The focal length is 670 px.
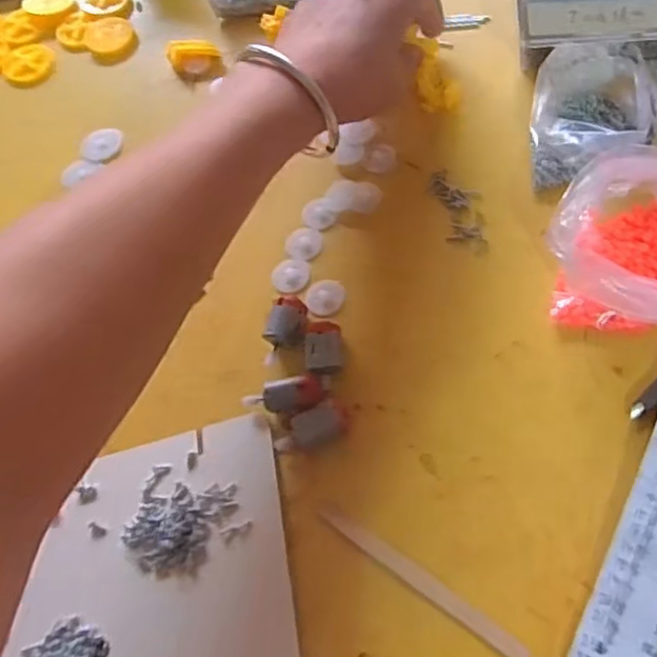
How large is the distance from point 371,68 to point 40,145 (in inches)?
10.44

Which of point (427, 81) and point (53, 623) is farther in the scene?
point (427, 81)

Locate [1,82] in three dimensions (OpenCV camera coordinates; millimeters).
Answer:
(-232, -188, 543)

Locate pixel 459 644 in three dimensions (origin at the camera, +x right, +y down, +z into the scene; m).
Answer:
(0.065, 0.141, 0.326)

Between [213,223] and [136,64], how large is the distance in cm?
28.1

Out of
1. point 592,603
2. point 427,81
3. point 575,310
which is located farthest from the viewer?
point 427,81

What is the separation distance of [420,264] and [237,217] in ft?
0.390

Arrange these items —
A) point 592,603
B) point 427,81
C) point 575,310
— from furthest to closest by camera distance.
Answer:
point 427,81
point 575,310
point 592,603

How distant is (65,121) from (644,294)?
1.381 feet

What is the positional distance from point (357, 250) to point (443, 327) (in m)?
0.074

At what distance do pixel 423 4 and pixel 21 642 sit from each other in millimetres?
393

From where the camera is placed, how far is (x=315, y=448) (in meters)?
0.375

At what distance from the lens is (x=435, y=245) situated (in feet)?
1.316

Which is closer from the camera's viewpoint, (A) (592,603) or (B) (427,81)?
(A) (592,603)

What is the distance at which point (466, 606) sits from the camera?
0.329 metres

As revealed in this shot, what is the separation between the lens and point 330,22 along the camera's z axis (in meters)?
0.364

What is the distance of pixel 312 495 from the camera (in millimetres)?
367

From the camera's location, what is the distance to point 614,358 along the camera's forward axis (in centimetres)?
35.0

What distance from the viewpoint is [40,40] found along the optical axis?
551 mm

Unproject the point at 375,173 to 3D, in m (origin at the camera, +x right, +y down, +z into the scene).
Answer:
(0.033, -0.103, 0.429)

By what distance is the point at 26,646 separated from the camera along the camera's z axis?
1.233ft

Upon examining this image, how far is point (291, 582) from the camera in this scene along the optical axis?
13.87 inches
